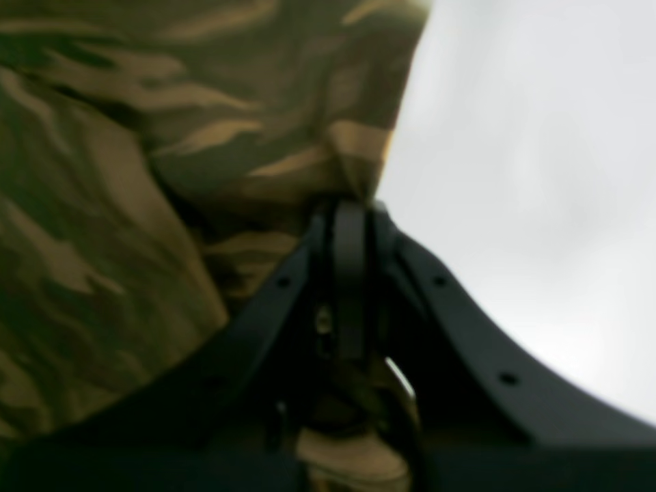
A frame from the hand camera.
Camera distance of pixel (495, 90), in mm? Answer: 156 mm
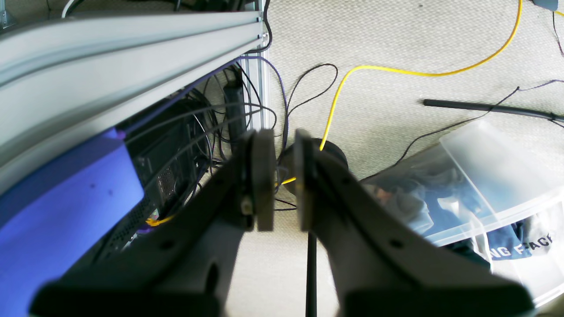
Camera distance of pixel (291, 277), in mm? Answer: 1078 mm
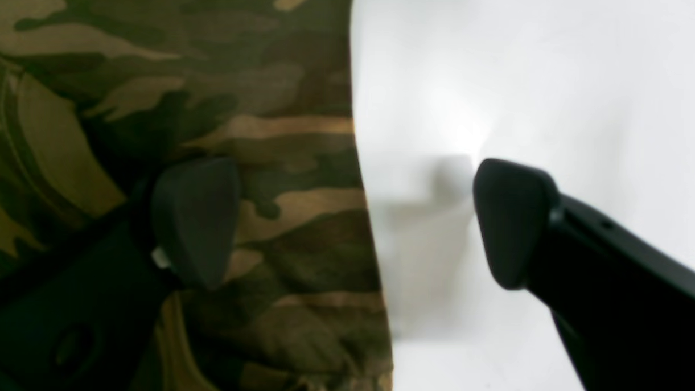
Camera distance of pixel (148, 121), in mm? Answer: 92 mm
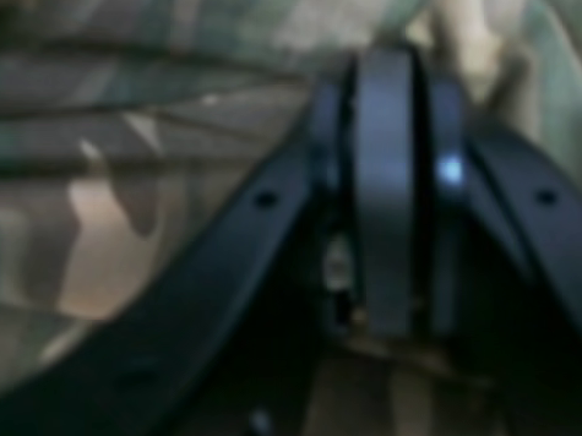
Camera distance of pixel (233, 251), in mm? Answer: 76 mm
